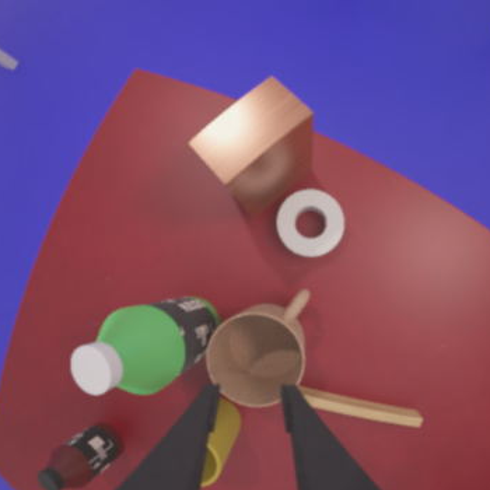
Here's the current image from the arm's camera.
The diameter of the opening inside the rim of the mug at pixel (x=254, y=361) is 3 inches.
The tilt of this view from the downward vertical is 12 deg.
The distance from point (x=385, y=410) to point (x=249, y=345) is 6 inches.
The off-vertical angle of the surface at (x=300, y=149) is 0 deg.
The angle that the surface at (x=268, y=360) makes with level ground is 0 deg.
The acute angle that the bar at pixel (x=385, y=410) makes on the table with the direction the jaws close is 14 deg.
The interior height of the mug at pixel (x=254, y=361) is 3 inches.
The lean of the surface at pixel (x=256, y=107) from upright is 90 deg.
